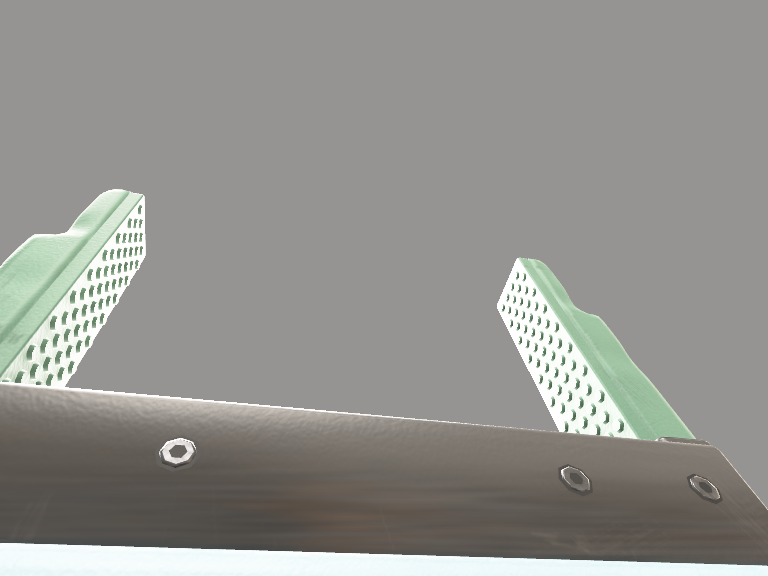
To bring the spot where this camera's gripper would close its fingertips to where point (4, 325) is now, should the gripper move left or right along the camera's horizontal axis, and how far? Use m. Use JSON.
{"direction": "left", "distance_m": 0.049}

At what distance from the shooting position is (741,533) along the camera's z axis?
65 mm

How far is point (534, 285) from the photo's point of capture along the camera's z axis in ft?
0.48

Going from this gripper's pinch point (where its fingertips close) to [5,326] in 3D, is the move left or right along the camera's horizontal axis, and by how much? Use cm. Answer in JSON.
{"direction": "left", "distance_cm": 4.9}

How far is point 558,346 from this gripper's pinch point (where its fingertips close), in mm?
68

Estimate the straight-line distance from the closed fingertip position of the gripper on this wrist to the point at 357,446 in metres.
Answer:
0.10

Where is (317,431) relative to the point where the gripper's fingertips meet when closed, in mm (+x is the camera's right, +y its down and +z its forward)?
(5, 28, -89)

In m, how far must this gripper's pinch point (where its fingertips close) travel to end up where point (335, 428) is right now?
0.09

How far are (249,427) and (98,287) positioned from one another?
2.75 inches

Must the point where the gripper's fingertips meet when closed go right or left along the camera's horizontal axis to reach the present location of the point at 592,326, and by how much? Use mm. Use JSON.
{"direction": "right", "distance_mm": 68}

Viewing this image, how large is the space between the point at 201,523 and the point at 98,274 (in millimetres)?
78

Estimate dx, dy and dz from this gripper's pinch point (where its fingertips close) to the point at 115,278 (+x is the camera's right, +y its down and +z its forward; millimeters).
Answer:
(-52, 7, -31)

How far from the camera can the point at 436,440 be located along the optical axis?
0.218 feet

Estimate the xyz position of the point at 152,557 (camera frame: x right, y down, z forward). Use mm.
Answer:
(-21, 25, 46)

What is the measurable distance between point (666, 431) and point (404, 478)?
6.7 centimetres

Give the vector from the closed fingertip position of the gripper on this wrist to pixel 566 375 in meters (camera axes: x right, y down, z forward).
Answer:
(0.059, 0.031, -0.029)

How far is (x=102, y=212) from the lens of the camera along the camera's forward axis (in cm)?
12.0
